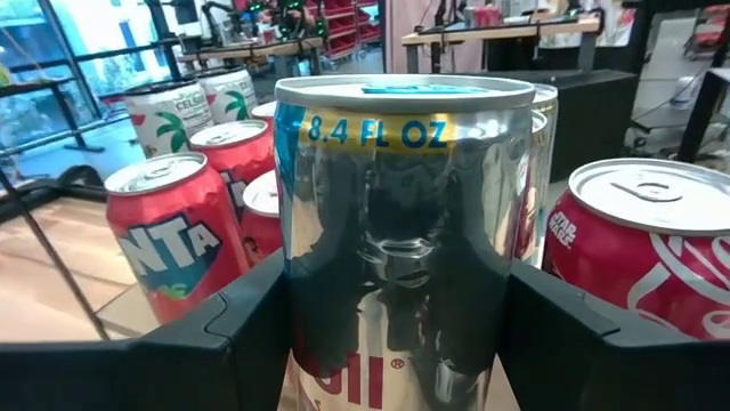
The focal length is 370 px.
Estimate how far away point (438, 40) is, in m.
2.418
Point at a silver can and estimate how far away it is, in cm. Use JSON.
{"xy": [402, 161], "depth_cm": 6.1}
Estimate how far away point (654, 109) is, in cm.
267.1
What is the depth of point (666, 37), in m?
4.355
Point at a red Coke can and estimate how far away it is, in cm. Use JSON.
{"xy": [259, 224], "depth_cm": 15.2}
